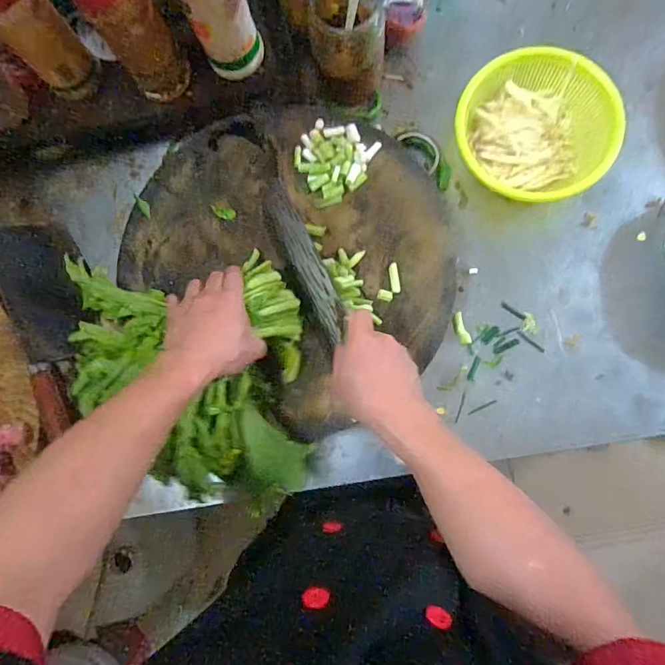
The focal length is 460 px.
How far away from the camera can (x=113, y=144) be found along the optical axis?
2.064 feet

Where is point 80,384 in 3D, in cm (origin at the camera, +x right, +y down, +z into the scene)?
(-27.4, 5.6, 50.5)

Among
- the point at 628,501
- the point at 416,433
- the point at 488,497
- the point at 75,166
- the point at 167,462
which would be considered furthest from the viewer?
the point at 628,501

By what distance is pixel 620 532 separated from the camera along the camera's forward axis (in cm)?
131.5

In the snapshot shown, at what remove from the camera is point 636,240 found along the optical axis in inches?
22.36

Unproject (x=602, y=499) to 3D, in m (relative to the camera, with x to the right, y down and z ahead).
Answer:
(0.784, 0.485, 1.348)

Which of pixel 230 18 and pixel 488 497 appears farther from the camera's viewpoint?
pixel 230 18

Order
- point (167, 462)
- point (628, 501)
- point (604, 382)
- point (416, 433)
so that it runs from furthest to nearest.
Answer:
point (628, 501)
point (604, 382)
point (167, 462)
point (416, 433)

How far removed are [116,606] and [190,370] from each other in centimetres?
78.5

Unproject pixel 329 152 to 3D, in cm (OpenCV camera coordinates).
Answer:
(-0.4, -21.8, 56.2)

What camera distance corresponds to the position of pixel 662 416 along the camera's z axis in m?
0.547

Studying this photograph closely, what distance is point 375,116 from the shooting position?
610 mm

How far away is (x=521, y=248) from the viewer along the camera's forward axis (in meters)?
0.580

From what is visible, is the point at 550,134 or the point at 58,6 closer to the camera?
the point at 58,6

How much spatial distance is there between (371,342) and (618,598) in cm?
137.9

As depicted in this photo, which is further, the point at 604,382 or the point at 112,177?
the point at 112,177

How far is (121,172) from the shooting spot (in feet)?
2.108

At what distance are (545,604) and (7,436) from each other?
53.5 cm

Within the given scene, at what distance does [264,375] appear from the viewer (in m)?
0.532

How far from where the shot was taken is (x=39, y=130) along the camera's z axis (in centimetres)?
60.4

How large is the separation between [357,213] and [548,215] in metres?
0.240

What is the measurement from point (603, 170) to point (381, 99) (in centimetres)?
28.4

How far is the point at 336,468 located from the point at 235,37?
19.71 inches
